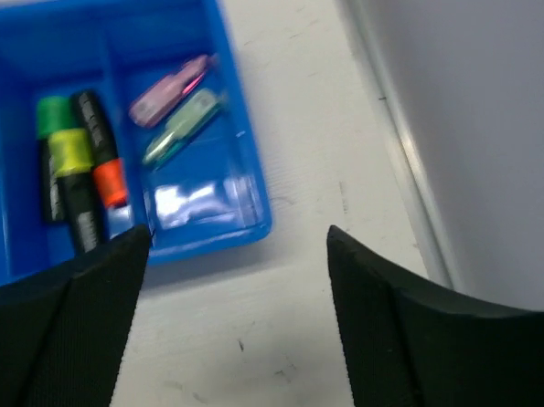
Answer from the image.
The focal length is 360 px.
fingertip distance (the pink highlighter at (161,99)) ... 20.3cm
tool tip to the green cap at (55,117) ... 22.9cm
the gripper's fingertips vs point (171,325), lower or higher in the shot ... Higher
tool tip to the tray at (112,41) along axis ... 19.5cm
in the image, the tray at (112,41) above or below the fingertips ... Above
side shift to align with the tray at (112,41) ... Left by 10.8cm
